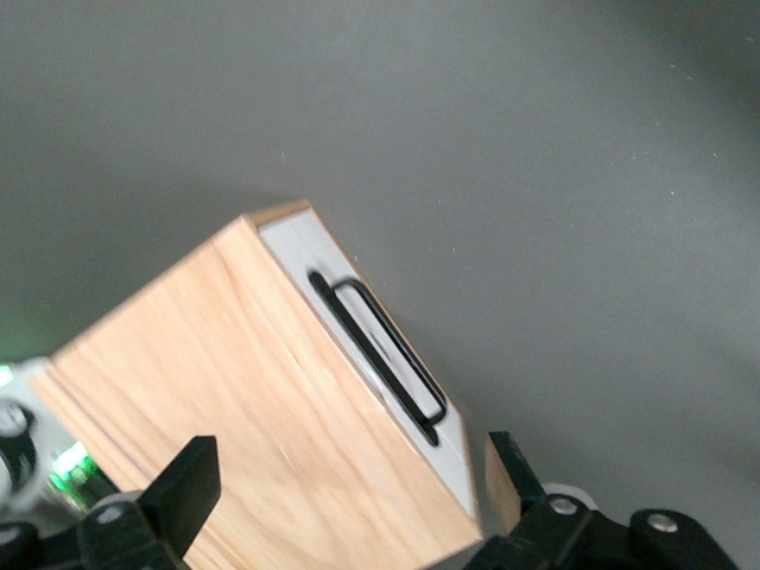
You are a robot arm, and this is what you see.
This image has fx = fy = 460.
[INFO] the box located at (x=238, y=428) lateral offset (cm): 11.6 left
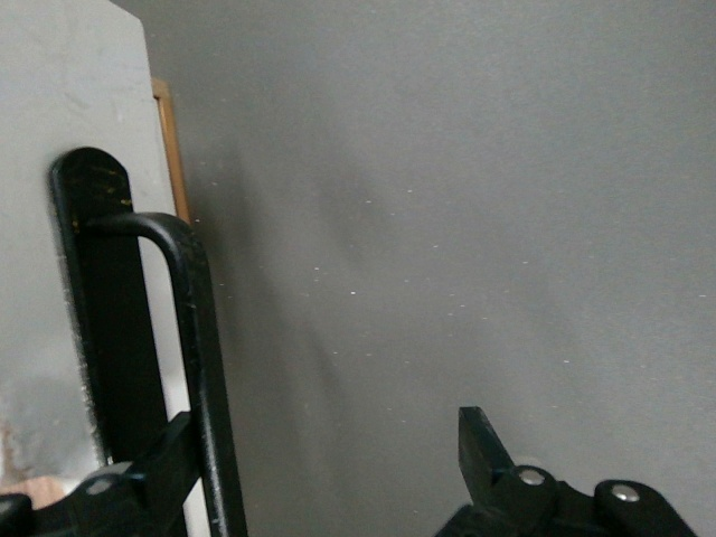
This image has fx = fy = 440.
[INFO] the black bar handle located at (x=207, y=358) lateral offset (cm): 3.7 left
